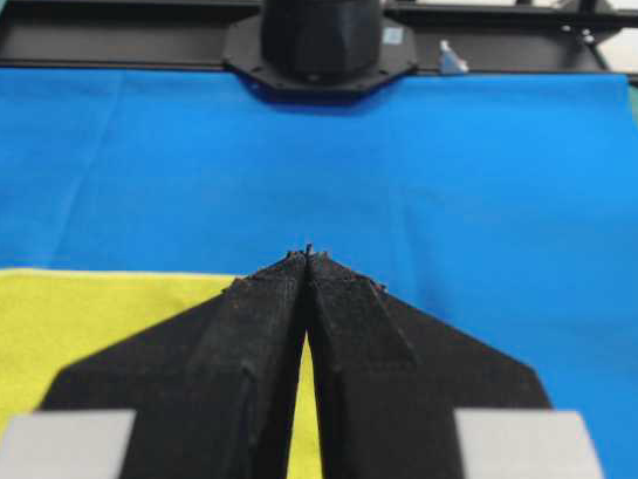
camera-nearest of the surface at [535, 309] and the surface at [11, 59]	the surface at [535, 309]
estimated depth of the surface at [288, 59]	72 centimeters
viewer distance to the surface at [322, 194]	62 centimeters
the surface at [101, 254] distance from viewpoint	56 centimeters
distance the surface at [535, 309] to the surface at [190, 177]	54 centimeters
